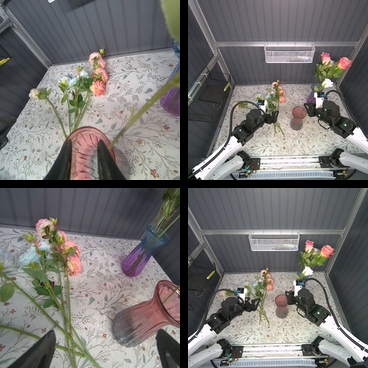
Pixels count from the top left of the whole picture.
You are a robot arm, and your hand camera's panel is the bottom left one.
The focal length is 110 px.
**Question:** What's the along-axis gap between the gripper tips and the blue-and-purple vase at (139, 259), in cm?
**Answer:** 38.4 cm

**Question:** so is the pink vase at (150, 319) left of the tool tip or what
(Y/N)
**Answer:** N

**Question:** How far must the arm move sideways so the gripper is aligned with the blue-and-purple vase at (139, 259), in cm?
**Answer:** right 15.3 cm

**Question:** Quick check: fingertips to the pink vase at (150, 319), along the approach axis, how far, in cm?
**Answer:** 10.3 cm

